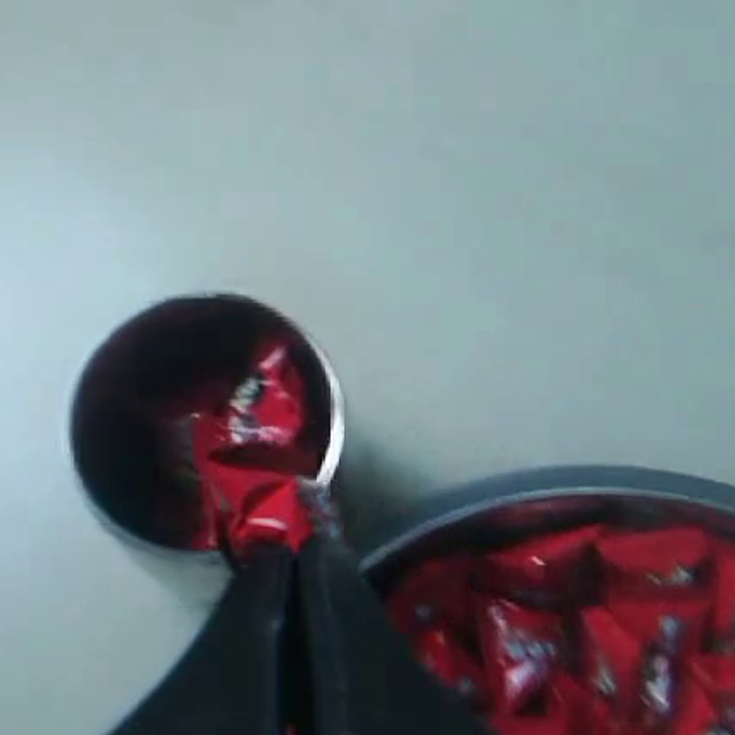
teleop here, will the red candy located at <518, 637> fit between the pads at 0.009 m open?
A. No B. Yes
A
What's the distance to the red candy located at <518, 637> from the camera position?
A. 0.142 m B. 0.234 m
B
